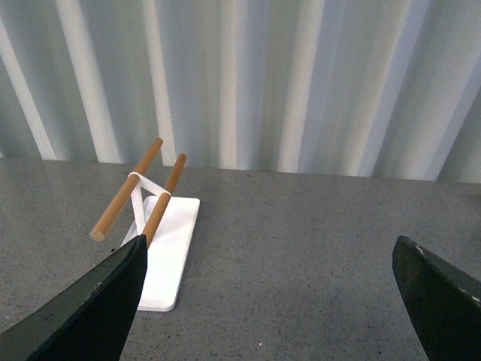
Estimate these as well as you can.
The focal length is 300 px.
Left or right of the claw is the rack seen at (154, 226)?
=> left
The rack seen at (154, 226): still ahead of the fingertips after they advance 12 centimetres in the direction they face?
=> yes
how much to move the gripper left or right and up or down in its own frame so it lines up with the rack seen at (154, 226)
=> left 10.9 centimetres / down 14.6 centimetres
